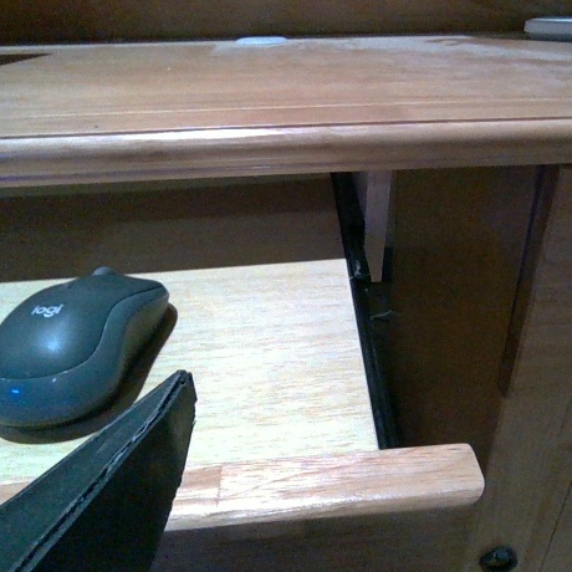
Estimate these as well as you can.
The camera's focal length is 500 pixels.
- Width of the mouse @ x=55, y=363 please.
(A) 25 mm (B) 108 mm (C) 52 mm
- (C) 52 mm
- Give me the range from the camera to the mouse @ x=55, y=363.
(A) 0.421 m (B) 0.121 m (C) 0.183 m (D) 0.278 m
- (C) 0.183 m
